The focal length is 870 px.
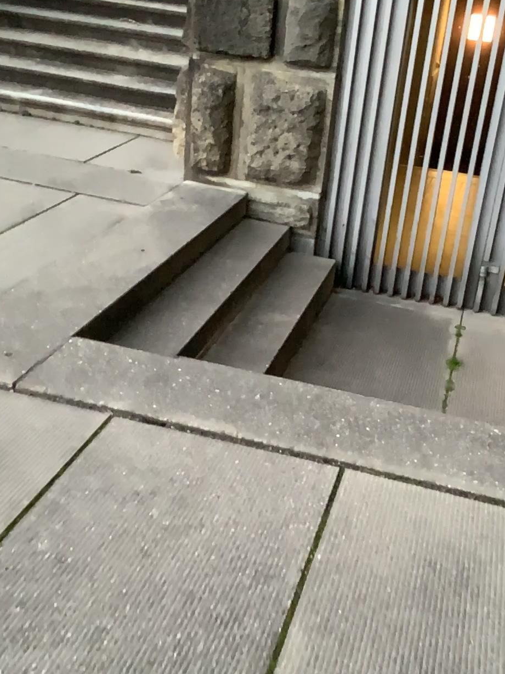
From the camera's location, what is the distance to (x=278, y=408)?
2.86 m

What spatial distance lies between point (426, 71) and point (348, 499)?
2980mm

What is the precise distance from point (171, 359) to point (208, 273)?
1242mm

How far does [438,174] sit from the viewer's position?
489 cm

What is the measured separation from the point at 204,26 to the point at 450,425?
9.81 feet

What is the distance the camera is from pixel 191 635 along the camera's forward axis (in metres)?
1.96

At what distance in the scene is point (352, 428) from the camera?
2805 millimetres

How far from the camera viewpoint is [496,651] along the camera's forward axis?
1991 millimetres

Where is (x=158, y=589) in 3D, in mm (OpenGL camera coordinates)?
(-219, -592, -2085)

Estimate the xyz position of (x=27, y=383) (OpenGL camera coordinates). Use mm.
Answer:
(-734, -152, -2896)

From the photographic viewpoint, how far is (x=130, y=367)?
9.91 ft

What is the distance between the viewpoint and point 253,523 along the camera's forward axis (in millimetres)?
2351

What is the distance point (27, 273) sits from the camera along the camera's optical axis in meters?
3.74

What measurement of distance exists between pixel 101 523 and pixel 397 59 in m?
3.35

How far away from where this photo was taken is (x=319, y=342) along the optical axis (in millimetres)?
4578

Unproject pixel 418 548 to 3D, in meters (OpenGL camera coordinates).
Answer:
(0.44, -0.56, -2.30)
